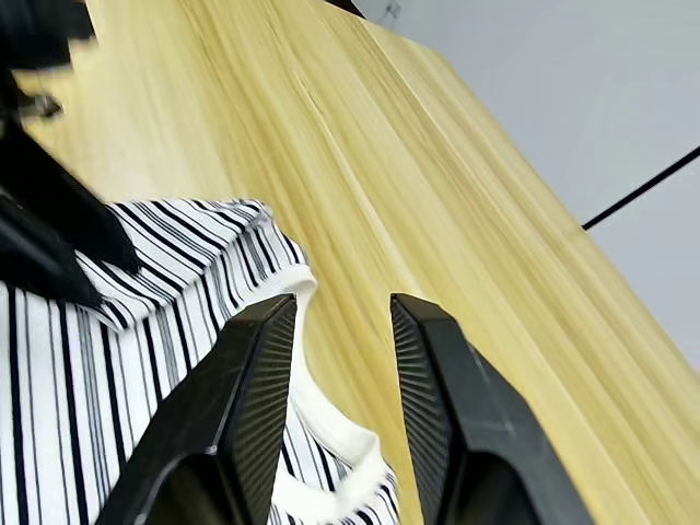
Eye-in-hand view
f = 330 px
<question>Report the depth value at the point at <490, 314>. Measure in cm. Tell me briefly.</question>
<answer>36.2 centimeters, roughly.</answer>
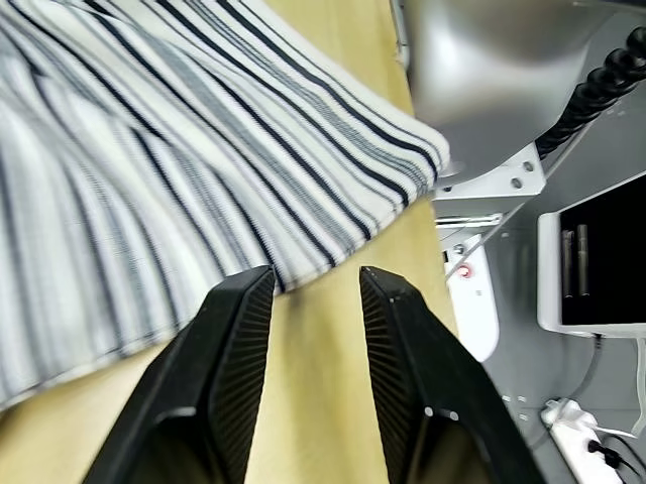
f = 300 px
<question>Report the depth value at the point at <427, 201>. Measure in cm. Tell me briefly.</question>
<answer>15.8 centimeters, roughly.</answer>
